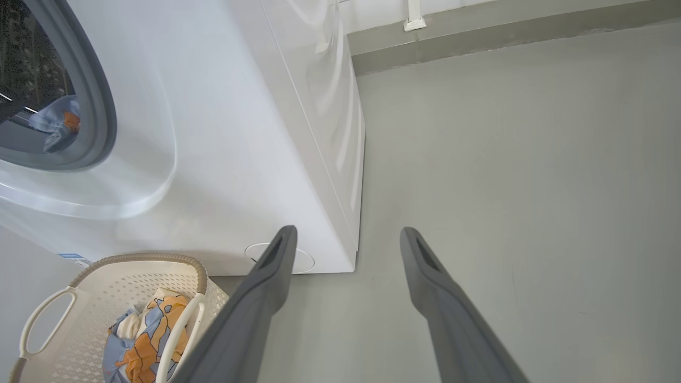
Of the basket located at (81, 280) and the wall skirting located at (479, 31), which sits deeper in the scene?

the wall skirting

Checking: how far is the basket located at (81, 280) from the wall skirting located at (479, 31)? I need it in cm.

Straight line: 107.0 centimeters.

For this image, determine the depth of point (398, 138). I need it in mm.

It's roughly 617 millimeters from the lens.

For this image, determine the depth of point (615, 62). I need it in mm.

It's 587 millimeters away.

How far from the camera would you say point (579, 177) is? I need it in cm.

The camera is 42.7 centimeters from point (579, 177).

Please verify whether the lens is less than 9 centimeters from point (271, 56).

no

